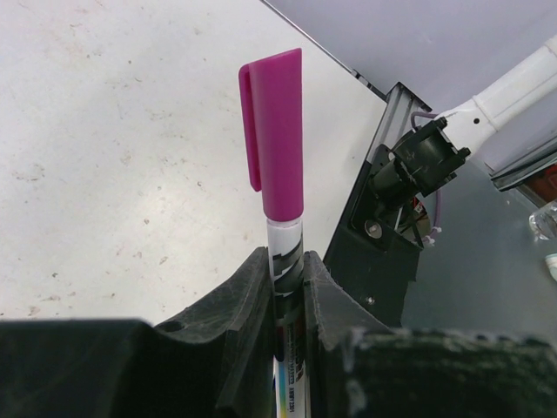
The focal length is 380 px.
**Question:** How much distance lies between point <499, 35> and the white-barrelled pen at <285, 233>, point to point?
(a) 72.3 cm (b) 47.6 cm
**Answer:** a

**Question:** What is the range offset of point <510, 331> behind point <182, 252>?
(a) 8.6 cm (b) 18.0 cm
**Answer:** b

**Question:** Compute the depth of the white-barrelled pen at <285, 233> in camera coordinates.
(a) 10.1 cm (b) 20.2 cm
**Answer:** a

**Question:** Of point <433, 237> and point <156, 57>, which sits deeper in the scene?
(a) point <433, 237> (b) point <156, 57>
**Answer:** a

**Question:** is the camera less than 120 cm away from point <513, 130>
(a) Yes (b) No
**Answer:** a

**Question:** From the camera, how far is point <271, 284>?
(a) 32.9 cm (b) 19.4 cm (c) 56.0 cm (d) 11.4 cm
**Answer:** d

